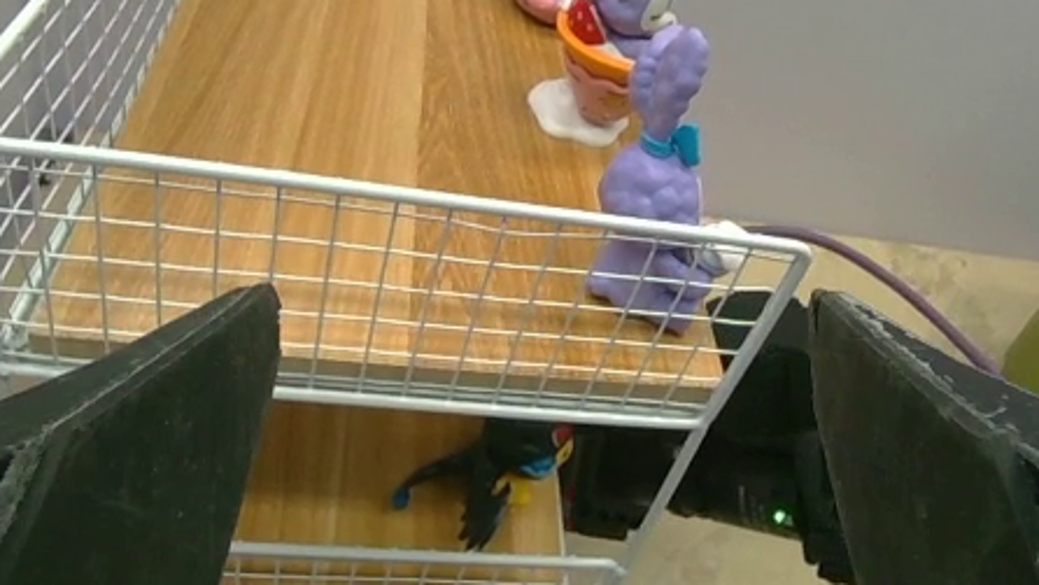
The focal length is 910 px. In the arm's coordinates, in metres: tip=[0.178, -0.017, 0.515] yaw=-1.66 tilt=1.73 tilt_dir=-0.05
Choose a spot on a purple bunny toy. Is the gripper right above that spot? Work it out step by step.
Purple bunny toy: pixel (651, 180)
Going straight down, the gripper lands at: (444, 576)
Error right in the picture: about 0.039 m
Error up in the picture: about 0.095 m
Picture right, in the arm's axes = (cos(yaw), sin(yaw)) = (cos(-1.66), sin(-1.66)) = (-0.089, -0.996)
Picture up, in the arm's axes = (-sin(yaw), cos(yaw)) = (0.996, -0.089)
Move = error right * picture right + error up * picture up = 0.039 * (-0.089, -0.996) + 0.095 * (0.996, -0.089) = (0.091, -0.047) m
New position = tip + move = (0.178, -0.017) + (0.091, -0.047) = (0.269, -0.064) m
Distance to move = sqrt(0.091^2 + (-0.047)^2) = 0.102 m
Lined up (within 0.02 m)? 0.102 >= 0.02, so no
